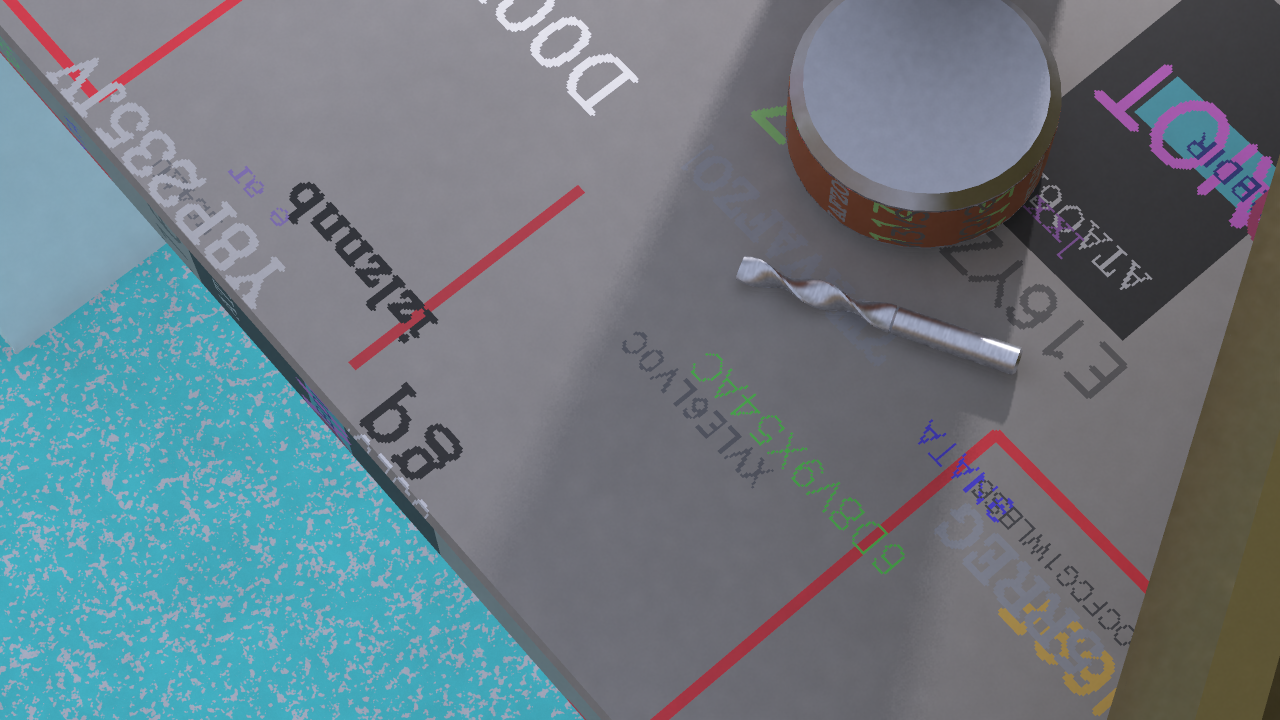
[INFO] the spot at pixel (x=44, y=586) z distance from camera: 158.9 centimetres
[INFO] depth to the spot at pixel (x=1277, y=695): 75.3 centimetres
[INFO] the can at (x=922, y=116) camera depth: 79.1 centimetres
